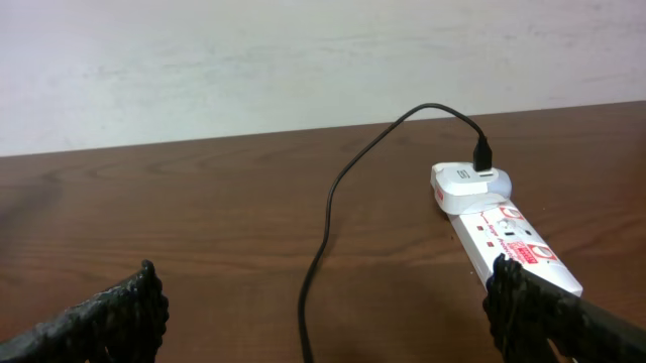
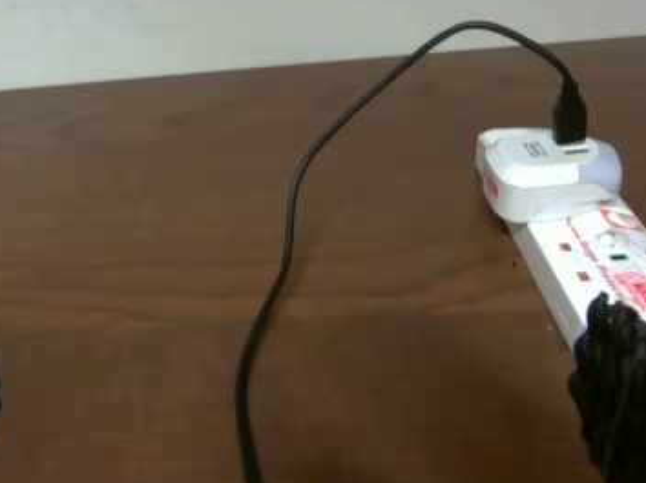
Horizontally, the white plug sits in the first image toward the right.
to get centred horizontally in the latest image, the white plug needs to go left.
